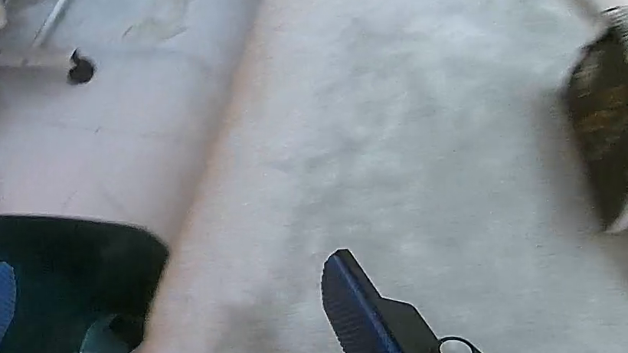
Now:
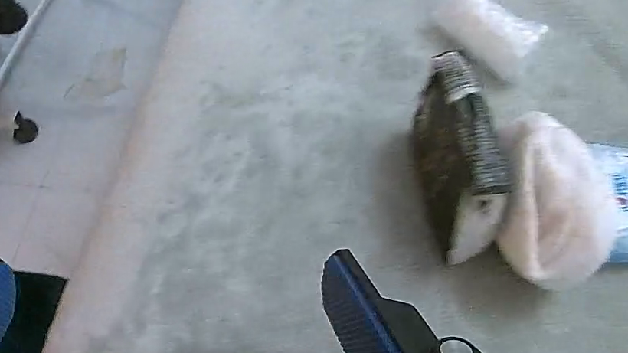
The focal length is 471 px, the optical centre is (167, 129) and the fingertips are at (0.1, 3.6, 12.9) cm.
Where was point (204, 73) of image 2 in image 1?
[338, 6]
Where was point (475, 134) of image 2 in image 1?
out of view
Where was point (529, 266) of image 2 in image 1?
out of view
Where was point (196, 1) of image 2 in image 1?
out of view
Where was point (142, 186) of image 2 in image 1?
[276, 127]
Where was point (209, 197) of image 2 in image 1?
[366, 143]
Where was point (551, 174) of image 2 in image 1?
out of view
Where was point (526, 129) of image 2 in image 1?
out of view
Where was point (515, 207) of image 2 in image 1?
out of view
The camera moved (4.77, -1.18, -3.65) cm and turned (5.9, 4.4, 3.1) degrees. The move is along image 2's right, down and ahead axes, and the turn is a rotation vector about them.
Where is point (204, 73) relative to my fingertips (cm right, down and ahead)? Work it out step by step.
Same point in image 1: (338, 6)
Lens distortion: too large to triangulate
Depth by eye ≈ 28.1 cm
Right of the camera = (x - centre x) × depth / focal length = (204 - 167) × 28.1 / 471 = 2.2 cm
Down from the camera = (y - centre y) × depth / focal length = (73 - 129) × 28.1 / 471 = -3.3 cm
From the fingertips = (right, down, depth) - fingertips = (2.2, -3.3, 28.1) - (0.1, 3.6, 12.9) = (2.1, -6.9, 15.2) cm
Between the fingers? no
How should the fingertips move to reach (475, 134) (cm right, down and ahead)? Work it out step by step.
Same point in image 1: out of view, so can't triangulate
Depth by eye ≈ 13.8 cm
Right of the camera ≈ 10.7 cm
Down from the camera ≈ 0.2 cm
From the fingertips = (right, down, depth) - fingertips = (10.7, 0.2, 13.8) - (0.1, 3.6, 12.9) = (10.6, -3.4, 0.9) cm
Between the fingers? no
